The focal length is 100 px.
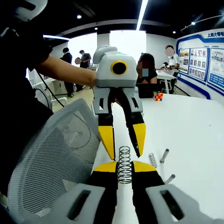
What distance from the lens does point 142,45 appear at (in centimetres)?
365.1

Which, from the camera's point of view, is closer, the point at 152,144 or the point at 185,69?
the point at 152,144

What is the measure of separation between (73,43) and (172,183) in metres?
5.94

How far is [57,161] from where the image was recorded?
0.22m

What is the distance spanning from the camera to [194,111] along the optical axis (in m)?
0.50

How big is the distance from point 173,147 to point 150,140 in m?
0.09

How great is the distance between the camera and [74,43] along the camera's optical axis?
4042 mm

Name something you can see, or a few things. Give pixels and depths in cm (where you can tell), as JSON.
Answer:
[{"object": "grey mesh chair", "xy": [53, 159]}, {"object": "loose spring", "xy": [152, 159], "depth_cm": 26.1}]

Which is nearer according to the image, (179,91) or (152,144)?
(152,144)

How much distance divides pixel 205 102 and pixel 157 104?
59.2 centimetres

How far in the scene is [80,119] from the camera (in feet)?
1.14

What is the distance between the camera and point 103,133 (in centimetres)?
14.3

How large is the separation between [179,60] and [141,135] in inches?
186.35

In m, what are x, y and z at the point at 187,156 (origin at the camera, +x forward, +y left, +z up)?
(0.243, -0.257, -0.154)

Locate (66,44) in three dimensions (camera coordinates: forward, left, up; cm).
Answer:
(410.9, 270.0, 371.7)

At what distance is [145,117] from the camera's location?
0.48m

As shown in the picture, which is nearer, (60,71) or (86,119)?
(60,71)

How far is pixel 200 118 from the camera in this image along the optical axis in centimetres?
42.0
